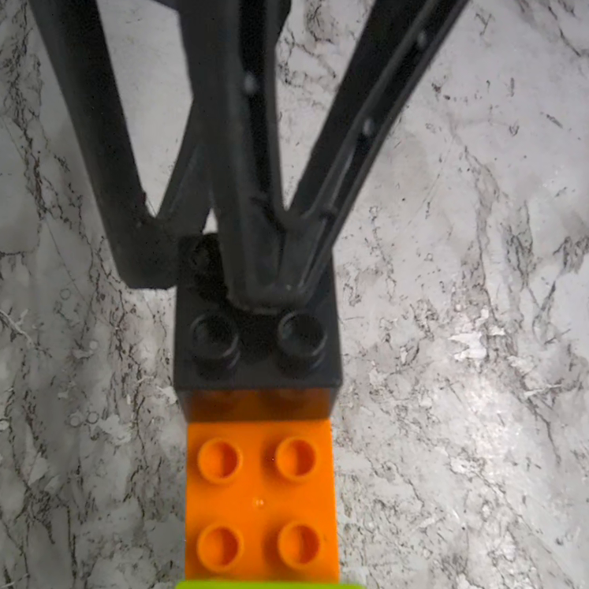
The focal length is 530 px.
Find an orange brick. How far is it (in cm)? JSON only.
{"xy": [260, 485], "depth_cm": 10.1}
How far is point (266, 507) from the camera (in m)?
0.099
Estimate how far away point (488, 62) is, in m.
0.293
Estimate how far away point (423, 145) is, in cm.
27.6
